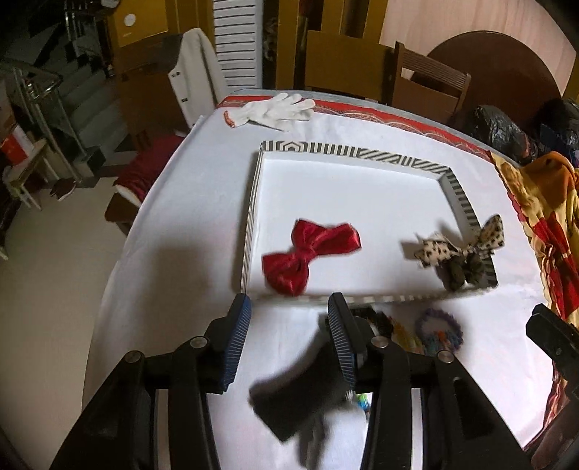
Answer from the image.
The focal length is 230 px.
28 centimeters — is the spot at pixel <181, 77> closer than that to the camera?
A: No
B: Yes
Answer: A
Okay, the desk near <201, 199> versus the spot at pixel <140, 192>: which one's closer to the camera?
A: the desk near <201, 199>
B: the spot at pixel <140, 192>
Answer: A
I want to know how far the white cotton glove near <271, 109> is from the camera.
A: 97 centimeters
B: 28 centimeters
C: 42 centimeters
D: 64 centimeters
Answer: C
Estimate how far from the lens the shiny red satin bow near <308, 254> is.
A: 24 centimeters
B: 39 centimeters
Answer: A
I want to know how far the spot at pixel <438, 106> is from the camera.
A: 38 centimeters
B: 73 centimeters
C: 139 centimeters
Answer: B
